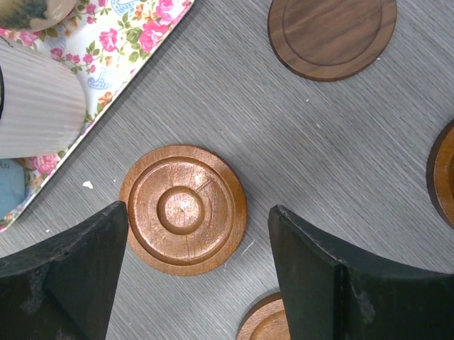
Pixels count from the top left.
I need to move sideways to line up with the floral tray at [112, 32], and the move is 3 inches to the left.
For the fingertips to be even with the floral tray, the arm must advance 7 inches.
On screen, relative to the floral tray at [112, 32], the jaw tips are lower.
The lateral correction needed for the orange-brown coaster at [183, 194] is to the left.
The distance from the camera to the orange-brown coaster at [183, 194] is 10 inches.
